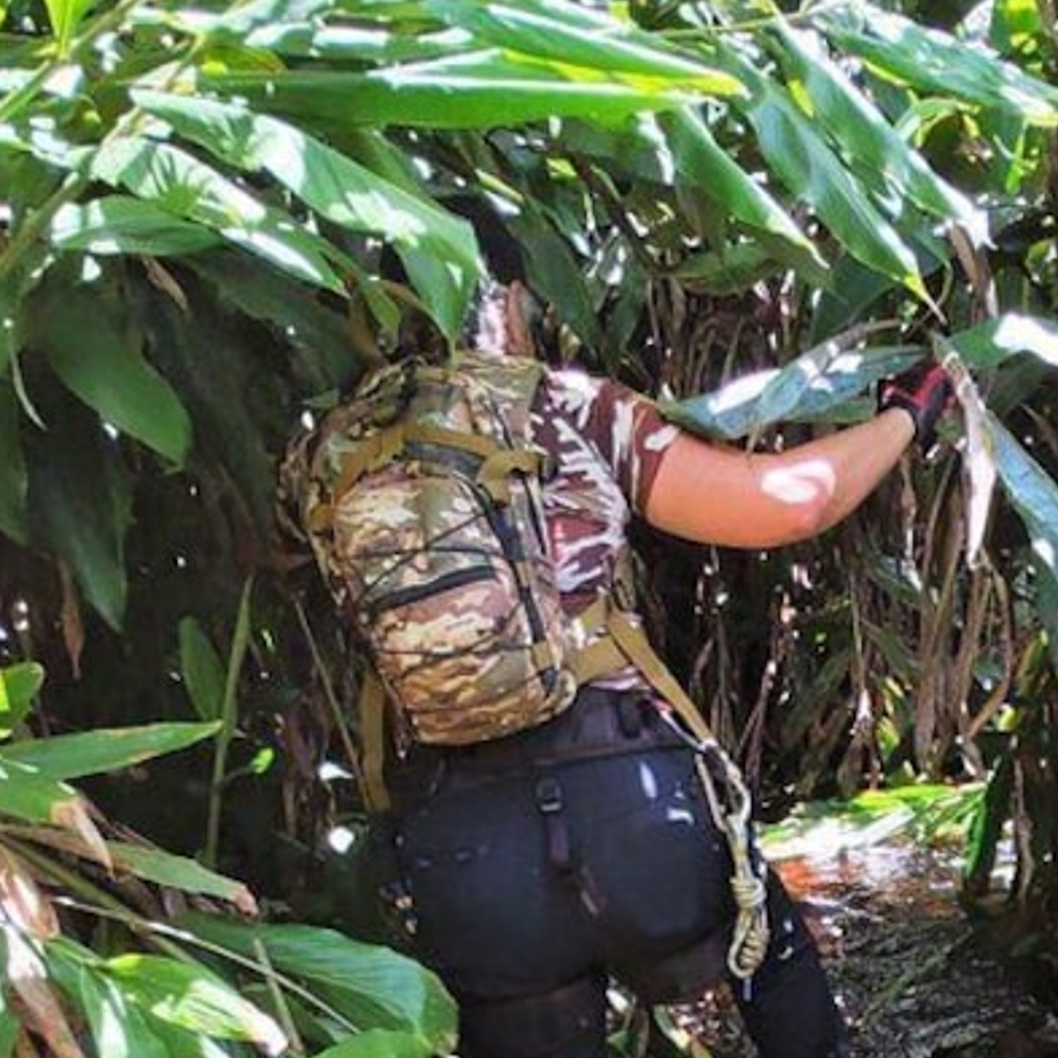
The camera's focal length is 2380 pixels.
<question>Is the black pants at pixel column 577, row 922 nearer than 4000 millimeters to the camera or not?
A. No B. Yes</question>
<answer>B.</answer>
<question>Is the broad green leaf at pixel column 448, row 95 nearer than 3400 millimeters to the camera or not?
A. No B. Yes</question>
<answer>B.</answer>
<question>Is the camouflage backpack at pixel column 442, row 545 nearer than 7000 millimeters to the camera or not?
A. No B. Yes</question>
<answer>B.</answer>
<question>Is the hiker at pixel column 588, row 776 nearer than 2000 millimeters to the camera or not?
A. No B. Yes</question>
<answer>A.</answer>
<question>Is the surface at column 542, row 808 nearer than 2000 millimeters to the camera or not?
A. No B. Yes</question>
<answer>A.</answer>
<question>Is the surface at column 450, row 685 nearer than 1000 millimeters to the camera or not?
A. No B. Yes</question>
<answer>A.</answer>
